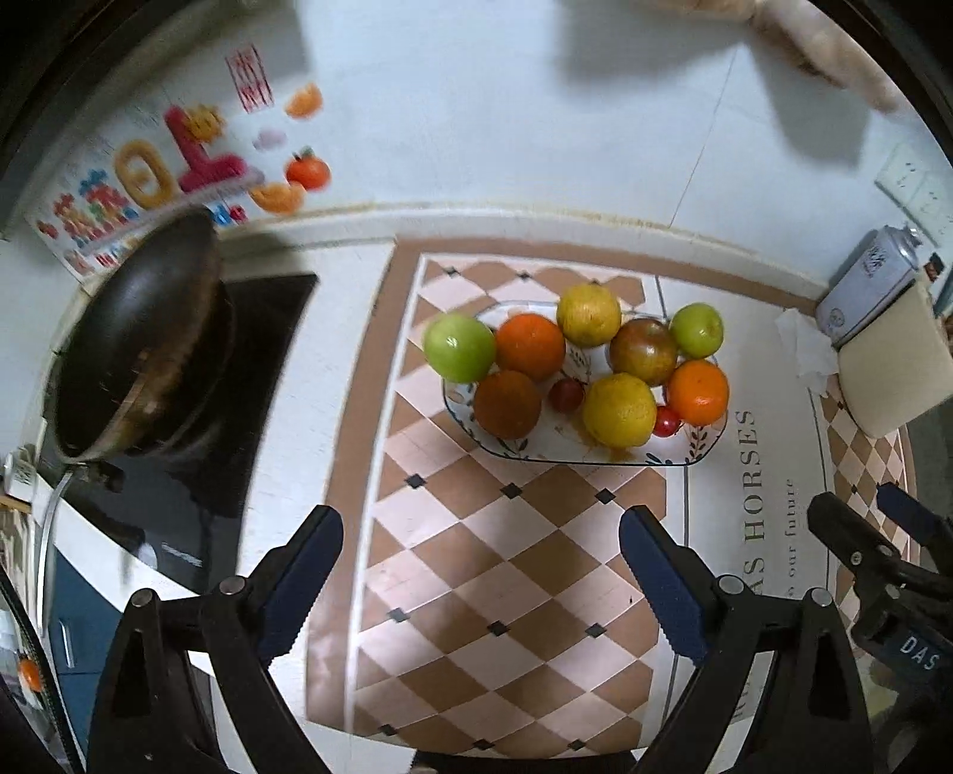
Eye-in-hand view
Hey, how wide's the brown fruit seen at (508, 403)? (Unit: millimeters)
54 mm
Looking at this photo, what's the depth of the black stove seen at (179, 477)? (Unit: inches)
11.9 in
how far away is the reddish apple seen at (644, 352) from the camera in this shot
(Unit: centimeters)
28.2 cm
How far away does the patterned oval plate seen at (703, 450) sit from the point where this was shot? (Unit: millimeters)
278 mm
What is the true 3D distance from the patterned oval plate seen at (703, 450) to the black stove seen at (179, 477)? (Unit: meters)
0.540 m
